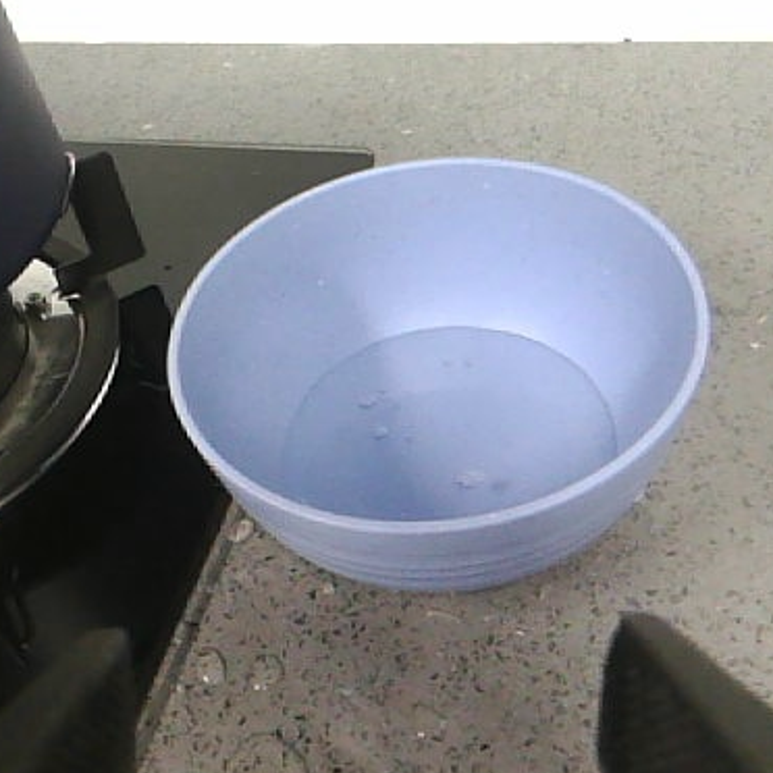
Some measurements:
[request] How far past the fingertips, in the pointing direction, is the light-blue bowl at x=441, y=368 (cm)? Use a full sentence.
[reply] The fingertips would draw level with the light-blue bowl at x=441, y=368 after a forward move of 23.1 cm.
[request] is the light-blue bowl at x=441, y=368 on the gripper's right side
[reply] yes
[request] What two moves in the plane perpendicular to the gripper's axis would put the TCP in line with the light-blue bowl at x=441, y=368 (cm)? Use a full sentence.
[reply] It's 2.5 cm right and 3.4 cm down in the gripper's frame.
